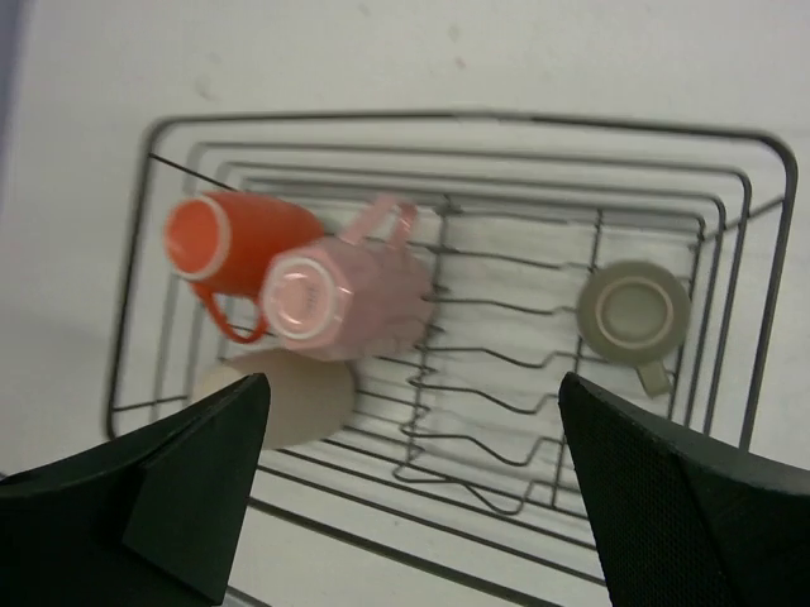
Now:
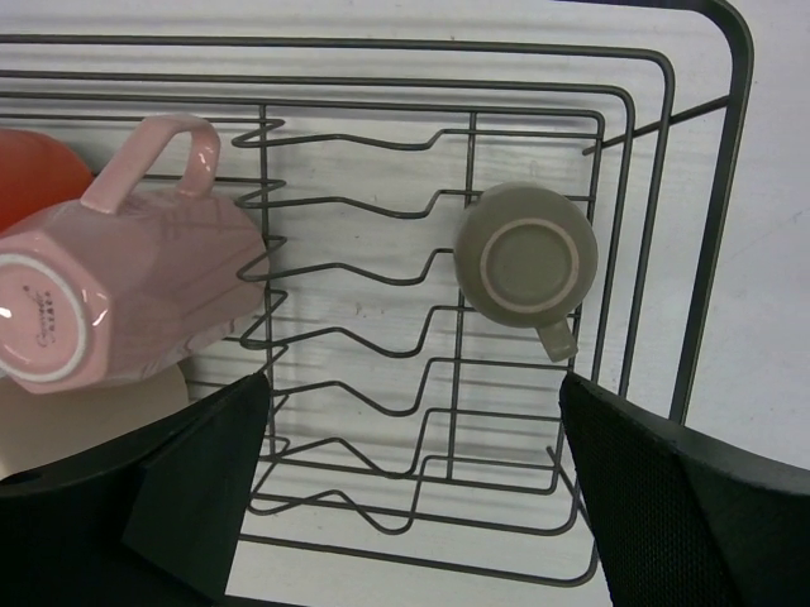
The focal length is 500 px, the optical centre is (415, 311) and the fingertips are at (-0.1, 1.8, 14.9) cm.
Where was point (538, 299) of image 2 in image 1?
[639, 338]
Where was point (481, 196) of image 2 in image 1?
[601, 268]
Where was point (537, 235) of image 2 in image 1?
[641, 291]
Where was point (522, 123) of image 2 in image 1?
[638, 219]
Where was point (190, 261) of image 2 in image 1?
[393, 283]
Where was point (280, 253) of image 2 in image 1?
[443, 299]
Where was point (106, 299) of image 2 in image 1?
[349, 292]
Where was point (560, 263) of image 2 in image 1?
[658, 313]
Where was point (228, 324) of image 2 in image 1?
[403, 338]
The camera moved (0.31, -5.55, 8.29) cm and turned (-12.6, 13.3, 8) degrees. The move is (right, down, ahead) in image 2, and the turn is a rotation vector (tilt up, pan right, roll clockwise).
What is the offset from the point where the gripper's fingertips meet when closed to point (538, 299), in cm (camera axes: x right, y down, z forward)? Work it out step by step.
In image 1: (639, 338)
Lens distortion: small
Without the rotation = (639, 338) rotated by (12.6, -13.3, -8) degrees = (507, 207)
Parallax in y = 207 − 299 = -92 px
Pixels from centre = 207 − 311 = -104 px
Depth = (focal length × move down − pixels from centre × move ahead) / parallax = (500 × (-5.55) − (-104) × 8.29) / (-92) = (-2775 − (-862.16)) / (-92) = -1912.84 / (-92) = 20.8 cm
Right of the camera = (x − centre x) × depth / focal length = (538 − 415) × 20.8 / 500 = 5.1 cm
Down from the camera = (y − centre y) × depth / focal length = (299 − 311) × 20.8 / 500 = -0.5 cm
From the fingertips = (right, down, depth) − fingertips = (5.1, -0.5, 20.8) − (-0.1, 1.8, 14.9) = (5.2, -2.3, 5.9) cm
Between the fingers? no
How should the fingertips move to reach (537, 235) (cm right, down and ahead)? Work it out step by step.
In image 1: (641, 291)
Lens distortion: small
Without the rotation = (641, 291) rotated by (12.6, -13.3, -8) degrees = (506, 161)
Parallax in y = 161 − 235 = -74 px
Pixels from centre = 161 − 311 = -150 px
Depth = (focal length × move down − pixels from centre × move ahead) / parallax = (500 × (-5.55) − (-150) × 8.29) / (-74) = (-2775 − (-1243.5)) / (-74) = -1531.5 / (-74) = 20.7 cm
Right of the camera = (x − centre x) × depth / focal length = (537 − 415) × 20.7 / 500 = 5.1 cm
Down from the camera = (y − centre y) × depth / focal length = (235 − 311) × 20.7 / 500 = -3.1 cm
From the fingertips = (right, down, depth) − fingertips = (5.1, -3.1, 20.7) − (-0.1, 1.8, 14.9) = (5.2, -4.9, 5.8) cm
Between the fingers? no
